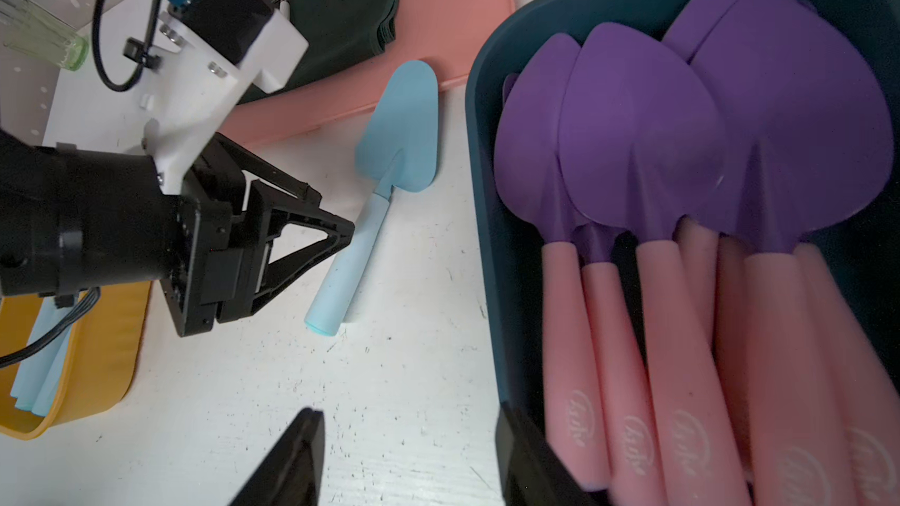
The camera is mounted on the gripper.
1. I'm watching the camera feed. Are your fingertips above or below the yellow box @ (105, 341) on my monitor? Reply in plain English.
The fingertips appear below the yellow box @ (105, 341) in the picture.
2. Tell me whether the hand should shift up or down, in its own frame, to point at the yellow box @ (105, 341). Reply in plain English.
Move the gripper down.
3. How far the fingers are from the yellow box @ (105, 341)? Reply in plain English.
Looks like 377 millimeters.
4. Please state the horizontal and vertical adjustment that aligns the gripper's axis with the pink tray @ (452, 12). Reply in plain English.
Move the gripper 35 millimeters to the right and 102 millimeters up.
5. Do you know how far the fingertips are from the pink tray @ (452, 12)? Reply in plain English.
289 millimeters, roughly.
